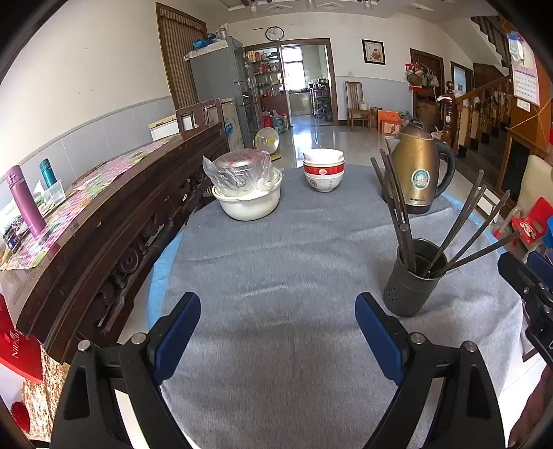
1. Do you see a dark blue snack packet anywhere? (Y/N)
N
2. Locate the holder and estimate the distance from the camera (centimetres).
<413, 280>, 23 cm
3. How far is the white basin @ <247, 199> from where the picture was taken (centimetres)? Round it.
It's 46 cm away.
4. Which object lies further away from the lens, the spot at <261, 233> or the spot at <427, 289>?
The more distant is the spot at <261, 233>.
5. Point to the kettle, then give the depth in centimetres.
<418, 173>, 41 cm
